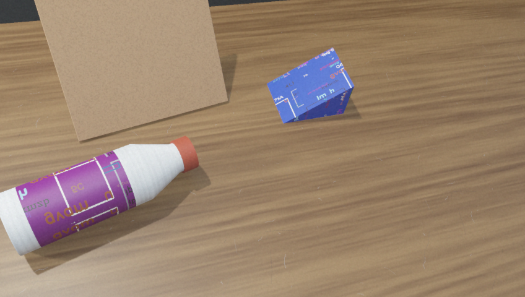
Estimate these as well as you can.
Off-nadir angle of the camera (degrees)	37
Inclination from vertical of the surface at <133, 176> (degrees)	56
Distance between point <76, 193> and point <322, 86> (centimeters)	25.6
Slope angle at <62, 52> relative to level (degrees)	52
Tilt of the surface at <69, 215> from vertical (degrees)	34
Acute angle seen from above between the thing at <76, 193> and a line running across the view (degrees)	32
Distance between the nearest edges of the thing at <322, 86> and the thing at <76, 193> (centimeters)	10.8
